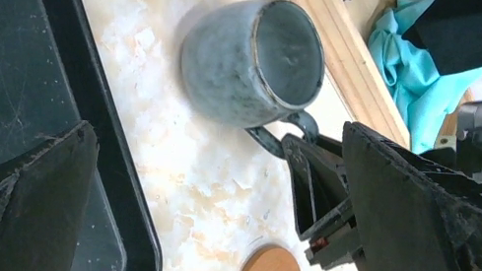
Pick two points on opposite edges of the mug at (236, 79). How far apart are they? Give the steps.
Actual size ≈ 10.6 cm
Edge pixels: (182, 79), (322, 79)
Apparent size = 322 − 182 = 140 px
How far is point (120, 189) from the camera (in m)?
0.281
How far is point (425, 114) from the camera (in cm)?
50.1
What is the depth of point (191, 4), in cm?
35.9
